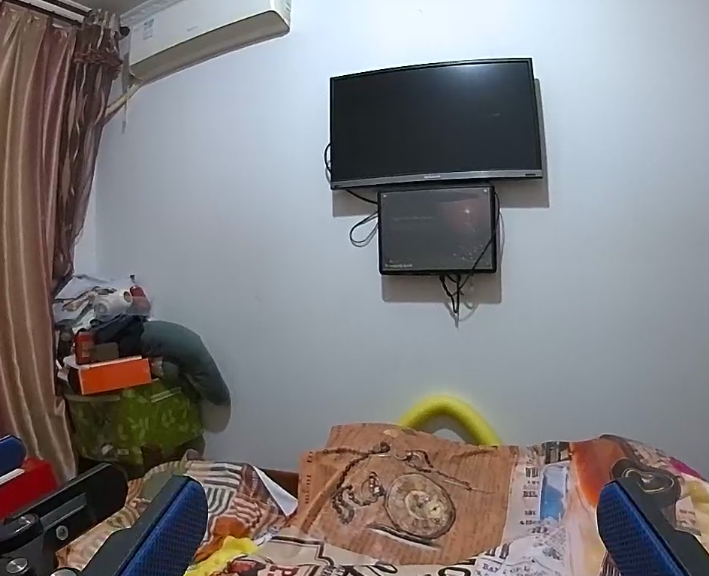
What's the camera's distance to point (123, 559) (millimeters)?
Estimated at 79 millimeters.
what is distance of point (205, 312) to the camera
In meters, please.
I'd estimate 1.920 meters.
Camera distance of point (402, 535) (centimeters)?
67.5 centimeters or so.
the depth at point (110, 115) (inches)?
Estimated at 83.7 inches.
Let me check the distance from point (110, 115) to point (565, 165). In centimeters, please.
It's about 219.3 centimeters.
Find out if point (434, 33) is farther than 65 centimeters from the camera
Yes.
